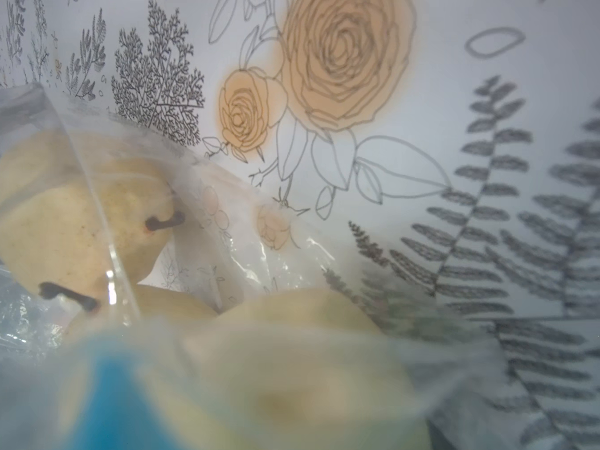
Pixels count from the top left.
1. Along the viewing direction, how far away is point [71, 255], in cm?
11.2 centimetres.
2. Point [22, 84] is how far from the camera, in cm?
28.8 centimetres.
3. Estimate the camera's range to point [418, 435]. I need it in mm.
75 millimetres.
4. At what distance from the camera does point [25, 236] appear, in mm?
114 millimetres.
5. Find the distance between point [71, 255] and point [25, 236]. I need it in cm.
2.2 centimetres.
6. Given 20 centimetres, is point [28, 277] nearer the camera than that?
Yes.
